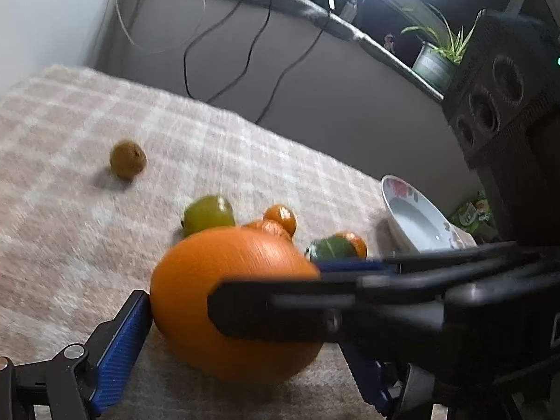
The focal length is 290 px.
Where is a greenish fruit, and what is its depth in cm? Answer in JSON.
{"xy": [209, 211], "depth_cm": 17.0}
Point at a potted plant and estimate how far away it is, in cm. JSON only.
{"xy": [438, 58], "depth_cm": 54.5}
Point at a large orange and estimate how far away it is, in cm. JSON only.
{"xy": [211, 255], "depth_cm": 10.1}
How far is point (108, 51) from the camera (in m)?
0.484
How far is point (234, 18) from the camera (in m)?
0.451
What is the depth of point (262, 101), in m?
0.586
